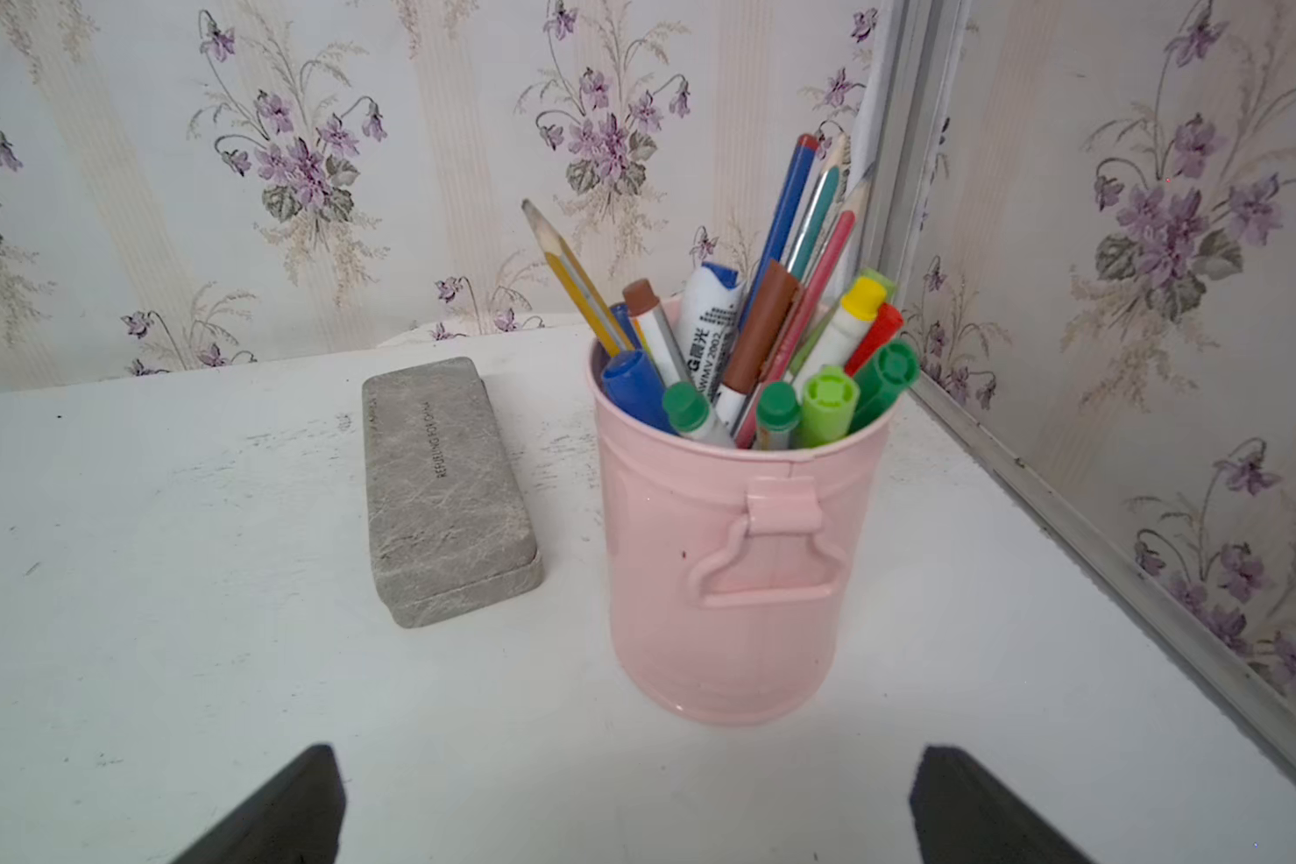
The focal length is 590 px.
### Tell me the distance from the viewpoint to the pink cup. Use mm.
About 166 millimeters

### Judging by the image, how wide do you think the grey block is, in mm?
About 65 millimeters

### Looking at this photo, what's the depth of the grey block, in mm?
About 243 millimeters

